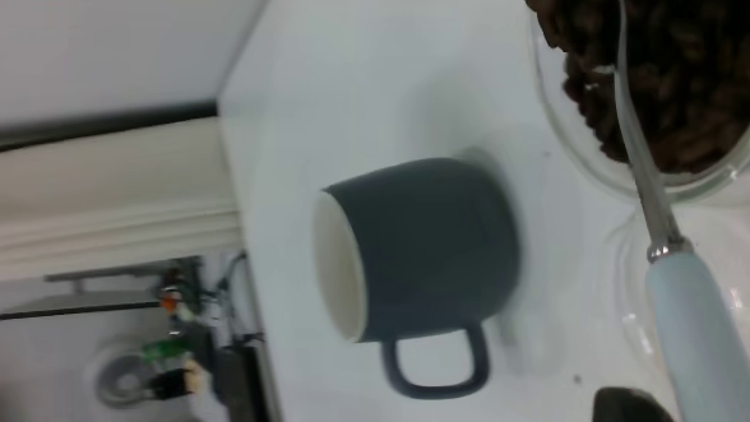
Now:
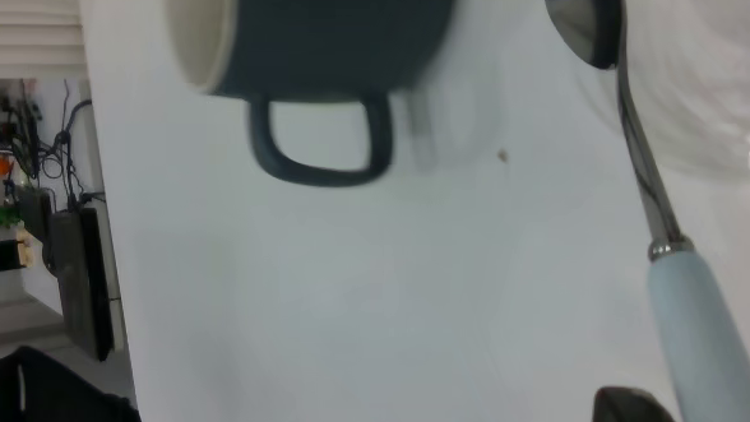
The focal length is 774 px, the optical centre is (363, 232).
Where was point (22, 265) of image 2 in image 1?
[190, 392]
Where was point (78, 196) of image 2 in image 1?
[240, 336]
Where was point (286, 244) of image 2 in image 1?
[420, 414]
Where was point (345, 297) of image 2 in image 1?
out of view
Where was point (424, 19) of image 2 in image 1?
[500, 273]
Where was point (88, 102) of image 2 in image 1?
[245, 259]
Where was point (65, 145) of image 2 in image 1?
[225, 291]
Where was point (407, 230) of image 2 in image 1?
[511, 417]
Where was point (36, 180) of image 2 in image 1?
[200, 318]
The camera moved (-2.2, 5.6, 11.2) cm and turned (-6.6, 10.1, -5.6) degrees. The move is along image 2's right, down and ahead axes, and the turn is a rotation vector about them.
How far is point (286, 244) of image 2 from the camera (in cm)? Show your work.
In image 1: (420, 414)
Lens distortion: small
Without the rotation = (420, 414) rotated by (6.6, -10.1, 5.6) degrees = (270, 320)
Parallax in y = 320 - 244 = 76 px
Pixels from centre = 320 - 232 = 88 px
Depth = (focal length × move down - pixels from centre × move ahead) / parallax = (774 × 5.6 - 88 × 11.2) / 76 = (4334.4 - 985.6) / 76 = 3348.8 / 76 = 44.1 cm
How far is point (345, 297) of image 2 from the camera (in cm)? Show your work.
In image 1: out of view, so can't triangulate
Depth ≈ 39.0 cm
